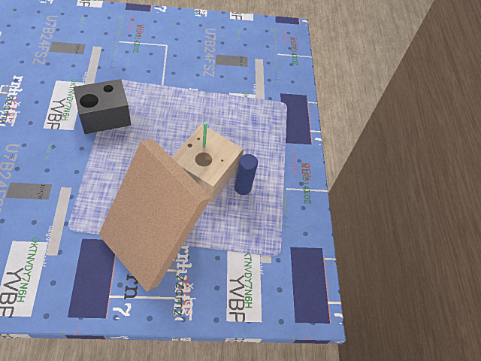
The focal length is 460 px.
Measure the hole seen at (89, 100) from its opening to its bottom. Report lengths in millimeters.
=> 22
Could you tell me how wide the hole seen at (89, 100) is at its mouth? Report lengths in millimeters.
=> 32
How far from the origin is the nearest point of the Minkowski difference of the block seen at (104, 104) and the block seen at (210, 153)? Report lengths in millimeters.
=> 128
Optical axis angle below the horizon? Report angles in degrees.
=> 58
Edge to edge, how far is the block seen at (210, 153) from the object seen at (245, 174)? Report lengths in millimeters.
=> 13
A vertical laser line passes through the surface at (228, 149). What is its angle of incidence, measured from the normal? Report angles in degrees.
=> 0
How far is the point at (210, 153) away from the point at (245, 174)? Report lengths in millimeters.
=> 77
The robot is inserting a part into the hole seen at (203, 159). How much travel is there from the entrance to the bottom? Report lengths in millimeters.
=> 19
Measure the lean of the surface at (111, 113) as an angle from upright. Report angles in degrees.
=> 0
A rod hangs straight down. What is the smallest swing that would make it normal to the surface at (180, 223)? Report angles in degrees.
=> 60
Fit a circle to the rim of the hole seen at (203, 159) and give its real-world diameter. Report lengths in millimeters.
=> 29
